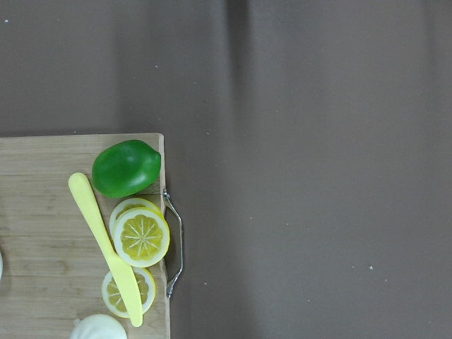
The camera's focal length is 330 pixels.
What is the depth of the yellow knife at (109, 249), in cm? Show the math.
Real span ≈ 16.8 cm
Edges: (74, 173), (142, 318)
Apparent span = √((142 − 74)² + (318 − 173)²) = 160 px
Distance from the camera = focal length × real span ÷ apparent span = 330 × 16.8 ÷ 160 = 34.6 cm
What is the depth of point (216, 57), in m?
0.348
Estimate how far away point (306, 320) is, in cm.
35.0
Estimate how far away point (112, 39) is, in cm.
35.7
